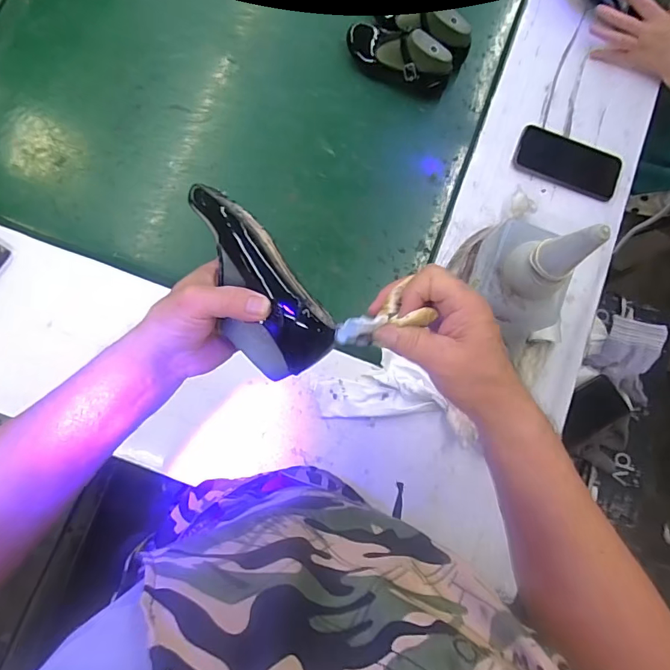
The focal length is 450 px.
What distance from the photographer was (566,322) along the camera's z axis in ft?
2.160

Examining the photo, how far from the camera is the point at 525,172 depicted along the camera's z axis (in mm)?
700

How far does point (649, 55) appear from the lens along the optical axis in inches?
27.48

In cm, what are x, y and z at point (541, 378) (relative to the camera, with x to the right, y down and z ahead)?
(29.8, 6.2, 64.2)

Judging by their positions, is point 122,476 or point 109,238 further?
point 122,476

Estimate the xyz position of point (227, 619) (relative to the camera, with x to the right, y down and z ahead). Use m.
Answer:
(-0.051, 0.135, 0.212)

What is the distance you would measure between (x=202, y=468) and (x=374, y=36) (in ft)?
2.361

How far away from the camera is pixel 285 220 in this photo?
68.2cm

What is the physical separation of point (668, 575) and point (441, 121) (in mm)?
1507

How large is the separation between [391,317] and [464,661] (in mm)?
223

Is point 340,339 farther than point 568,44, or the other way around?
point 568,44

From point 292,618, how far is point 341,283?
0.544m

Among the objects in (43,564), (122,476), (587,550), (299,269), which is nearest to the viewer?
(587,550)

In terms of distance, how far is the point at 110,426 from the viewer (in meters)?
0.346

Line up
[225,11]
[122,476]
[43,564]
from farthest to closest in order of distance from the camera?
1. [122,476]
2. [43,564]
3. [225,11]

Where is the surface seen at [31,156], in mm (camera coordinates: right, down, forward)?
(-488, -288, 717)

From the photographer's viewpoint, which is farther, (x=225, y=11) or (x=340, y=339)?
(x=225, y=11)

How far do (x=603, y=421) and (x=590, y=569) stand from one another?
49.0cm

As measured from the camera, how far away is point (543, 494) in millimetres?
323

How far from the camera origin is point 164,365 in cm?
36.1

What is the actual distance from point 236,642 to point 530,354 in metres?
0.558

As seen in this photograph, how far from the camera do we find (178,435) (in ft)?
2.065

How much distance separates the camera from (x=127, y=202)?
743 millimetres
